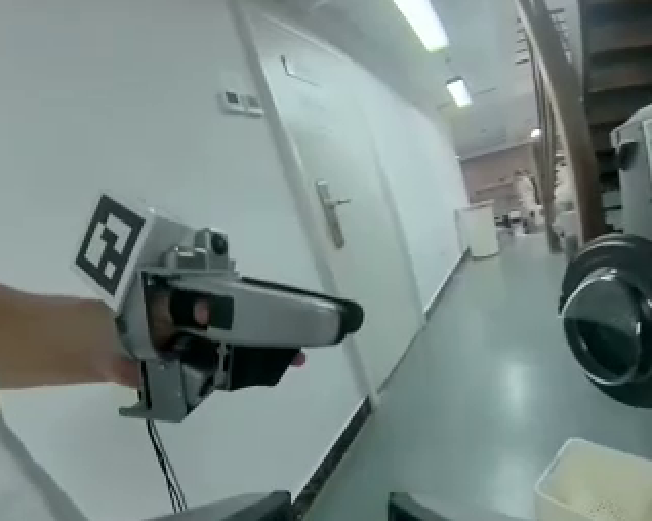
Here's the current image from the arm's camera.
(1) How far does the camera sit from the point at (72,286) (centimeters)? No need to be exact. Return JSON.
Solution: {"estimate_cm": 61}
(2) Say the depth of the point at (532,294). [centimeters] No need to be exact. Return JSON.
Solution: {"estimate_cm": 228}
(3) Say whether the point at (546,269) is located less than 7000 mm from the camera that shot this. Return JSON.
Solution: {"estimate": true}
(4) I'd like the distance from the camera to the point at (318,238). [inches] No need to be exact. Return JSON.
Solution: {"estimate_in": 56}
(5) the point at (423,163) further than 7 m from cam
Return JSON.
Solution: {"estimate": false}
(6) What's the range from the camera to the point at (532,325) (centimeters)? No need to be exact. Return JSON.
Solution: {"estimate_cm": 178}
